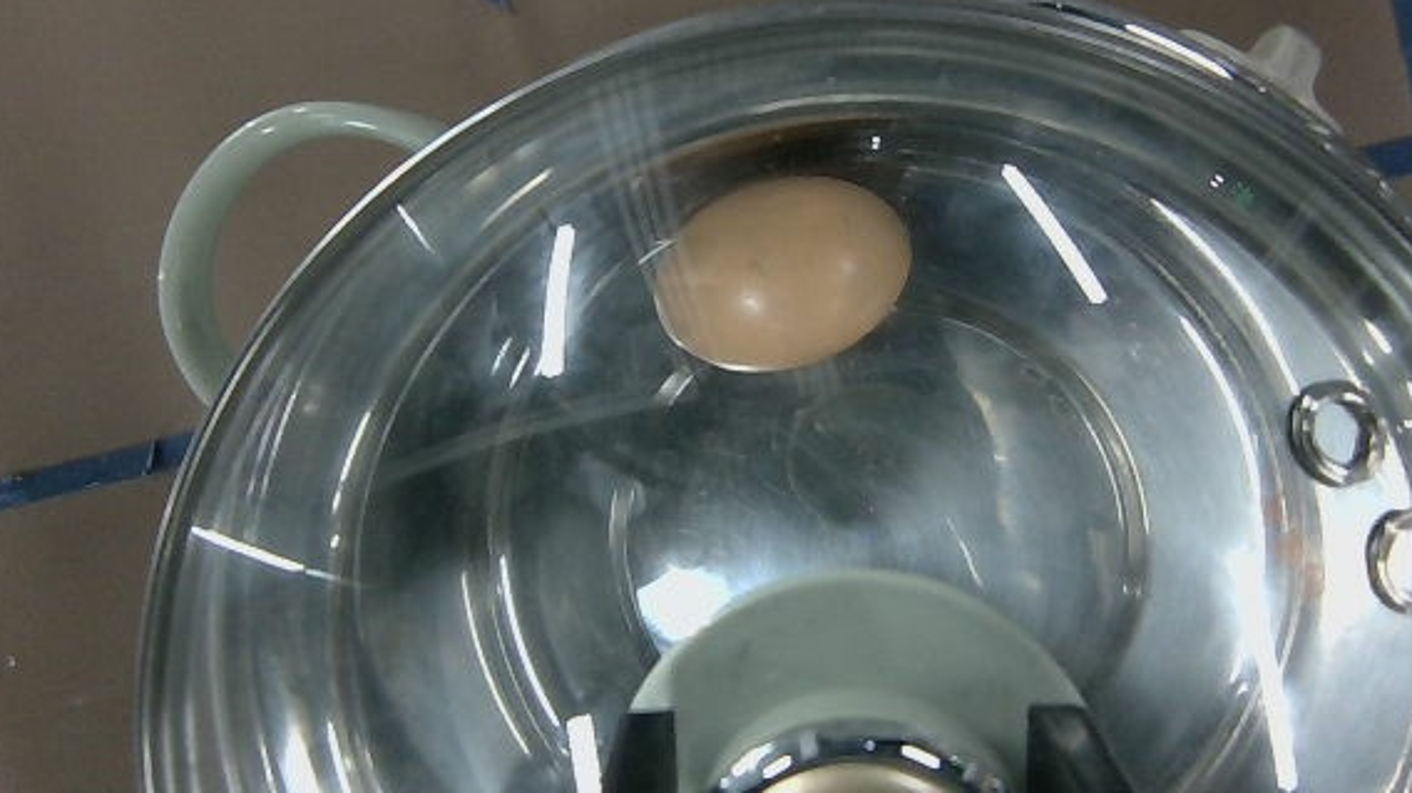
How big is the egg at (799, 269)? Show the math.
Real size ≈ 5.8 cm
Opposite edges: (657, 298), (911, 248)
Size in pixels = √((911 − 657)² + (298 − 248)²) = 259 px
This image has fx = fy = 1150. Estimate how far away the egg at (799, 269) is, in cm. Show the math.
Distance = focal length × real size ÷ size in pixels = 1150 × 5.8 ÷ 259 = 25.8 cm
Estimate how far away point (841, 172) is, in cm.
24.2
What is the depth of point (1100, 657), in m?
0.284
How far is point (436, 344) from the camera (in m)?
0.229
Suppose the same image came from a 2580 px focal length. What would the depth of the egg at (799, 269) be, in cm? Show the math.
Distance = focal length × real size ÷ size in pixels = 2580 × 5.8 ÷ 259 = 57.8 cm
